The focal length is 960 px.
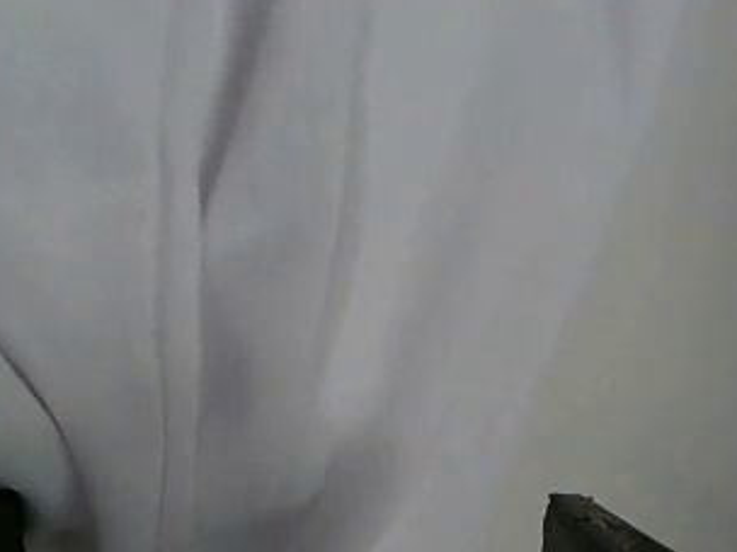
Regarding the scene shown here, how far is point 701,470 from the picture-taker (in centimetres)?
32.7

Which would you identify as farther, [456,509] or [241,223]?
[456,509]

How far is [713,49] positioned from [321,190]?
132 millimetres

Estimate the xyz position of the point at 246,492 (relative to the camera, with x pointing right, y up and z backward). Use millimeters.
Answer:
(-24, -42, -179)

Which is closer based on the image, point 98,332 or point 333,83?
point 98,332

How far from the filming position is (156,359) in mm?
156

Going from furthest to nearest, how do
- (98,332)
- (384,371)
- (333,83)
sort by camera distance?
(384,371) > (333,83) > (98,332)

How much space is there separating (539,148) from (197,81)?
0.297 ft

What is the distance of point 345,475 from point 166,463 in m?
0.05

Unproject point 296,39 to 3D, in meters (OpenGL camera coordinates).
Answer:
(-0.012, 0.038, -0.162)

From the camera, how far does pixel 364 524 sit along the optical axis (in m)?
0.21

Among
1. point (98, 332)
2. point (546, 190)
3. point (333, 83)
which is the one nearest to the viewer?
point (98, 332)

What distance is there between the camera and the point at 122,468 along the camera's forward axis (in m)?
0.15

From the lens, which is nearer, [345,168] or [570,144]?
[345,168]

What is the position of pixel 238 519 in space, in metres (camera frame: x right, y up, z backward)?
(-0.025, -0.047, -0.180)

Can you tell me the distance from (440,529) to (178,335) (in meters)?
0.10

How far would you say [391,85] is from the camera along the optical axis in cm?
17.9

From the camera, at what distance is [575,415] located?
257 millimetres

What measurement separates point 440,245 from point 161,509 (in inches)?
3.09

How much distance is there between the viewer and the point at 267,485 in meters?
0.18

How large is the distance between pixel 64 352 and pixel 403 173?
0.07m

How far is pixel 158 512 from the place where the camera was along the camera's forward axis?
163 millimetres

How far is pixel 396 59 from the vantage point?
7.02 inches
